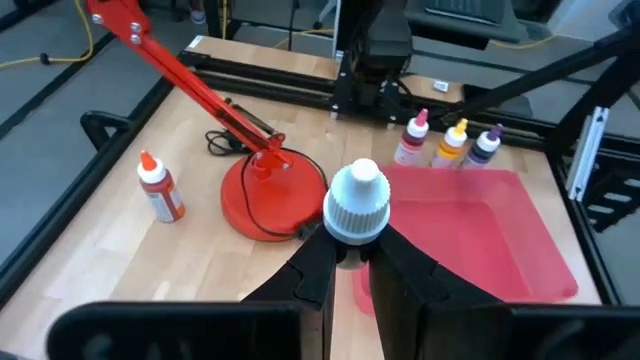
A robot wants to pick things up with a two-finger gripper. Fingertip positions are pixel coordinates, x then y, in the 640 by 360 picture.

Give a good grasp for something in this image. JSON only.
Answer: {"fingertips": [[120, 175], [183, 171]]}

